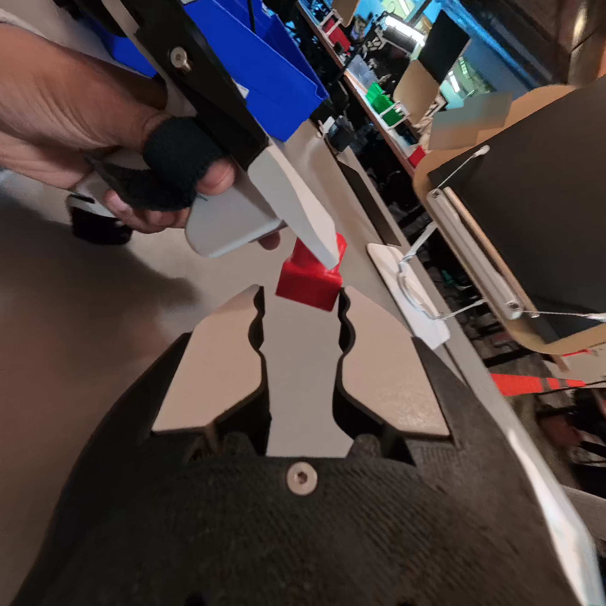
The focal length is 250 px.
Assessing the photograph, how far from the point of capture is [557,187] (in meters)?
0.335

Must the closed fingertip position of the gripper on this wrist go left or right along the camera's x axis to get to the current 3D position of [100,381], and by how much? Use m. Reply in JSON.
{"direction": "left", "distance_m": 0.111}

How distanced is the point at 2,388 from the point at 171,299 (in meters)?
0.093

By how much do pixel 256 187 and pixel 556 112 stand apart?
0.489 meters

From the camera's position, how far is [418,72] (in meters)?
1.647

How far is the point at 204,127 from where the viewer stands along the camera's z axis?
3.96 inches

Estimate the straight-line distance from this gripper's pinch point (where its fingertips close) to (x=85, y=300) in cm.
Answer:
13.2

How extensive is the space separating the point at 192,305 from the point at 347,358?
0.152 m

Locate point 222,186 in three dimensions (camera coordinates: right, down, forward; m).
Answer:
(-0.033, -0.049, 0.106)

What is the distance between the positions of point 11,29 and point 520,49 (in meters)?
7.823

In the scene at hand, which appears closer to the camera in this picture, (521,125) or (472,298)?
(521,125)

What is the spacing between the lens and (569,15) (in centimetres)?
386.9

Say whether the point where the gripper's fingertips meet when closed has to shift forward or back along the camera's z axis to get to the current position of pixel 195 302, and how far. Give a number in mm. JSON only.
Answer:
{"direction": "forward", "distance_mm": 55}

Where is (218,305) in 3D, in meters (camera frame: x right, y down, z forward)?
(-0.071, 0.002, 0.212)

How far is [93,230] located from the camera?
160mm

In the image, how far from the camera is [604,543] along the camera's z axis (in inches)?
95.36

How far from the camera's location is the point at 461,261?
37.4 cm

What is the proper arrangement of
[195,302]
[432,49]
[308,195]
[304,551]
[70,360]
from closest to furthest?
[304,551] → [308,195] → [70,360] → [195,302] → [432,49]

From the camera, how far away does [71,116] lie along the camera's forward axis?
102mm

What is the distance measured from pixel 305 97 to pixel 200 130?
38.7cm

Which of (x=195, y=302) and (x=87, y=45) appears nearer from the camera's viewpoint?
(x=195, y=302)

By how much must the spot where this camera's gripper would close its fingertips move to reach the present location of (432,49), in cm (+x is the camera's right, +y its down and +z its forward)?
(78.1, -151.6, 138.2)

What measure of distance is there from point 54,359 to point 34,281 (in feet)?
0.157

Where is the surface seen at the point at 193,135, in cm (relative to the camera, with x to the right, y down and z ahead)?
(-4.2, -6.4, 9.8)

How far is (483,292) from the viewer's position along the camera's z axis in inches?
14.09

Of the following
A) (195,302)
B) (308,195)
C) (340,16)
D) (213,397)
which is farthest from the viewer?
(340,16)

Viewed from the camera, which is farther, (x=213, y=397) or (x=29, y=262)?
(x=29, y=262)
